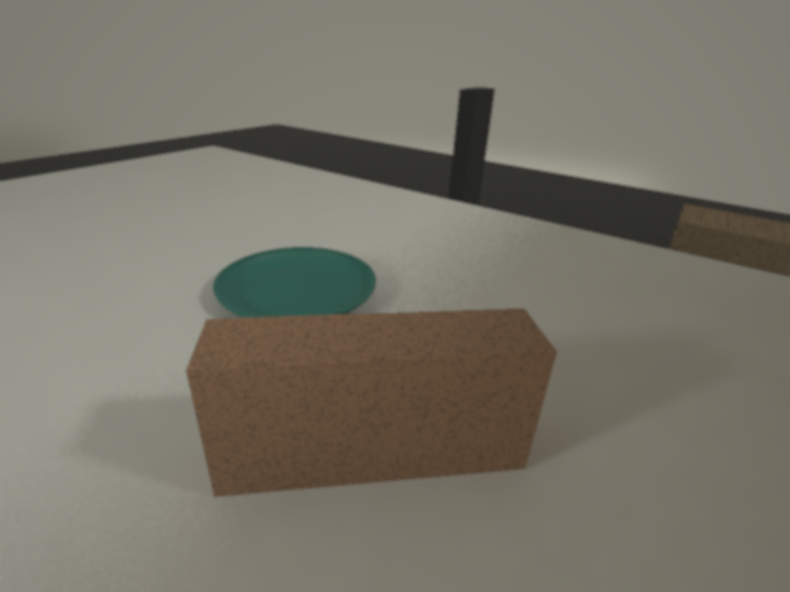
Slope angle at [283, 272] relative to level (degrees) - 2 deg
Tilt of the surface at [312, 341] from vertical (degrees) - 90 deg
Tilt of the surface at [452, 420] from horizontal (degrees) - 90 deg
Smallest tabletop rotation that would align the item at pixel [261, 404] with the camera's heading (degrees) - 80 deg
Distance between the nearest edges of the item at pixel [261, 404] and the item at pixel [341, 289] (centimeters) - 11.2 centimetres
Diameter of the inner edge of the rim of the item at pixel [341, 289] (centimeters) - 14.9 centimetres
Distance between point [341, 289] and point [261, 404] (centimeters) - 24.4 centimetres
